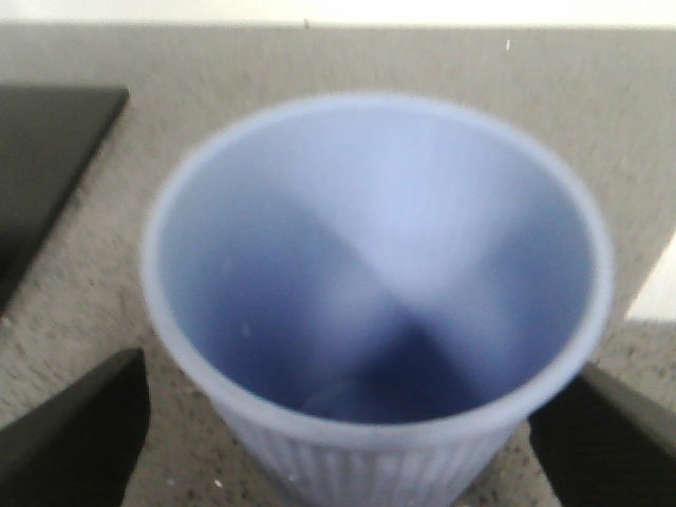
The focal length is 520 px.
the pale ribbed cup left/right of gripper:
right
